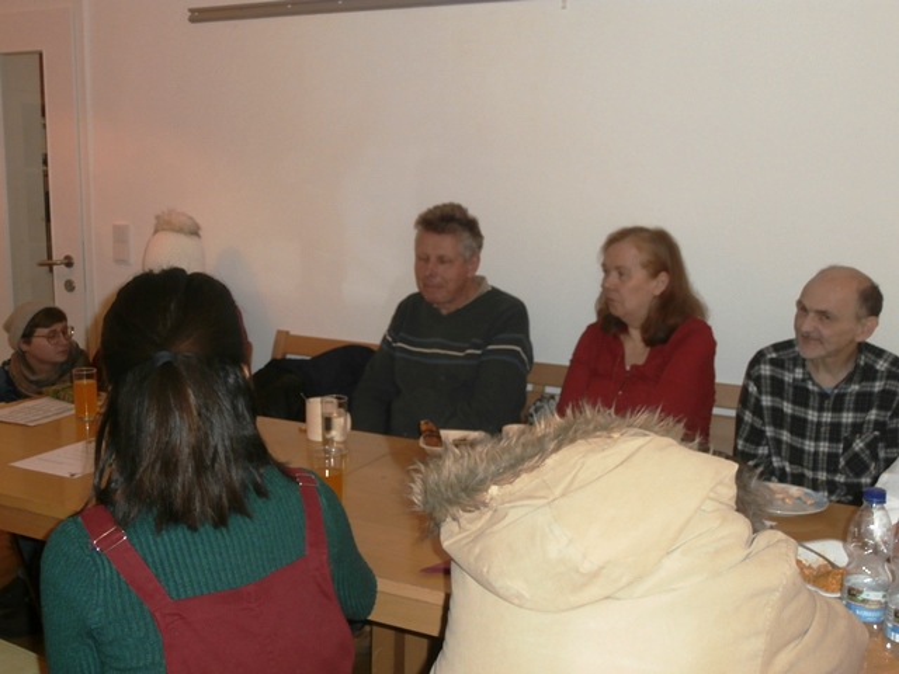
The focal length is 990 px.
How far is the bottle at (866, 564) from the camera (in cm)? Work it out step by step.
Edge pixels: (874, 487), (864, 623)
Actual size ≈ 20.4 cm
Size in the image = √((874 − 864)² + (623 − 487)²) = 136 px
Distance from the camera = focal length × actual size / size in the image = 990 × 20.4 / 136 = 148.5 cm
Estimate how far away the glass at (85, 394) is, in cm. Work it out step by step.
Edge pixels: (83, 367), (87, 421)
Actual size ≈ 14.3 cm
Size in the image = √((87 − 83)² + (421 − 367)²) = 54 px
Distance from the camera = focal length × actual size / size in the image = 990 × 14.3 / 54 = 262.2 cm
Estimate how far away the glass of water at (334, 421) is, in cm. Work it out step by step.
Edge pixels: (334, 395), (335, 448)
Actual size ≈ 12.9 cm
Size in the image = √((335 − 334)² + (448 − 395)²) = 53 px
Distance from the camera = focal length × actual size / size in the image = 990 × 12.9 / 53 = 241.0 cm
